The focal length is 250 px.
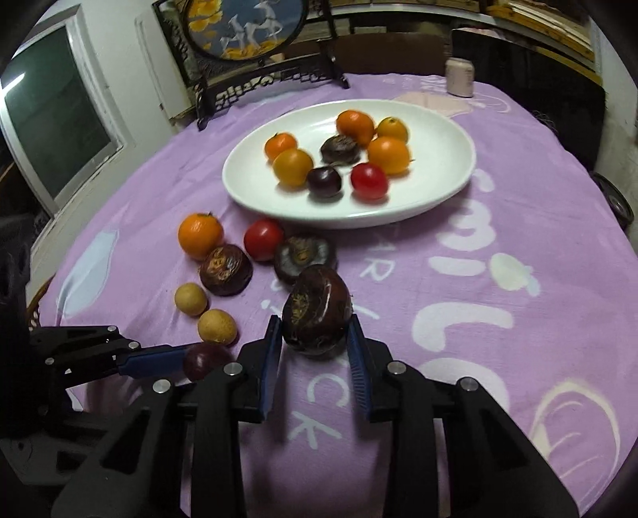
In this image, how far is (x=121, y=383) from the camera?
0.411ft

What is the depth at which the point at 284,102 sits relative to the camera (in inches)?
18.58

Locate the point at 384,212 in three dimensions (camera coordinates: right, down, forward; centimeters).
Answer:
(4.0, -2.8, 13.9)

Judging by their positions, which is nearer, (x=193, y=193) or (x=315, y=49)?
(x=193, y=193)

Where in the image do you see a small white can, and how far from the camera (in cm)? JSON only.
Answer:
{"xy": [460, 78], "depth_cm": 33.8}

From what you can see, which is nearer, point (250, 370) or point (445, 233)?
point (250, 370)

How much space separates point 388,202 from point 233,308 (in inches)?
5.61

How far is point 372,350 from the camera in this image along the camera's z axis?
0.09m

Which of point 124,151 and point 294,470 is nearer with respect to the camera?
point 294,470

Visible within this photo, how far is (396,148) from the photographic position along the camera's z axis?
18.8cm

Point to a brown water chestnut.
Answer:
[316, 307]

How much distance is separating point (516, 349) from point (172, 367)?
0.668 feet

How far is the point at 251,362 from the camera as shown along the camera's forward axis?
0.08 metres

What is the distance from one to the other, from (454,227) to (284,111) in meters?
0.38

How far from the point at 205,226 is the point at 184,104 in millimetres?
1630

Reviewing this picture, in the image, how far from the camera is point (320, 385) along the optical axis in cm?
12.0

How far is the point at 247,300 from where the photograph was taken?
6.46 inches

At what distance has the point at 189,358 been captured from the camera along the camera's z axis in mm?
113

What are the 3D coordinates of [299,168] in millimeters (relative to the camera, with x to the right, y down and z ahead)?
(-14, -79, 199)
